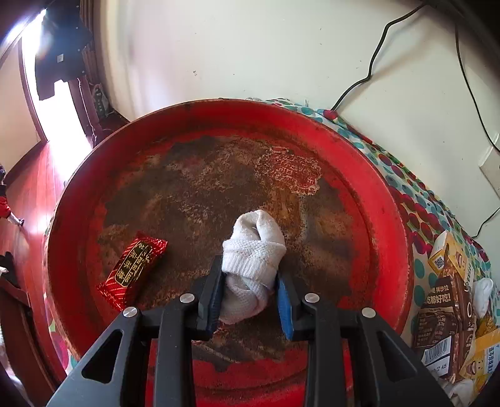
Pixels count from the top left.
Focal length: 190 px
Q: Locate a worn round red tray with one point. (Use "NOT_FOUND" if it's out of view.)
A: column 387, row 200
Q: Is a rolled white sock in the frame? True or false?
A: True.
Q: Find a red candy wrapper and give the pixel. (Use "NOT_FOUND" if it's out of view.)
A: column 131, row 269
